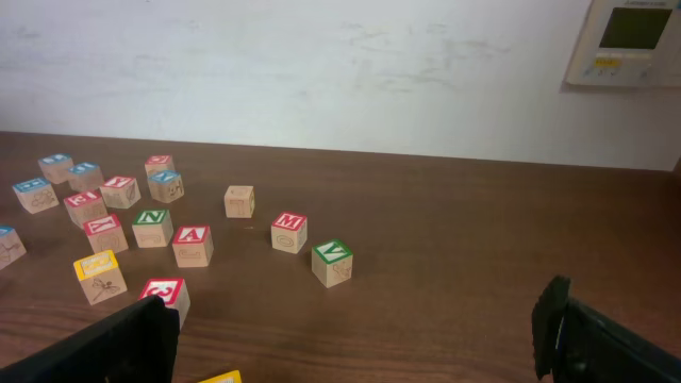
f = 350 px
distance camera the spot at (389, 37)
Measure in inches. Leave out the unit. 21.4
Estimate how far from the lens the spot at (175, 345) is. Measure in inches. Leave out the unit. 3.7
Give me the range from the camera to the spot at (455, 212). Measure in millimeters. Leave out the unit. 470
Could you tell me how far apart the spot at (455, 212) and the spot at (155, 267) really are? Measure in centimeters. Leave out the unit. 37.0
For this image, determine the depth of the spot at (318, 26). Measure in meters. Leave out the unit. 0.539
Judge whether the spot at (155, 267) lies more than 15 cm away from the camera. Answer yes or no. yes
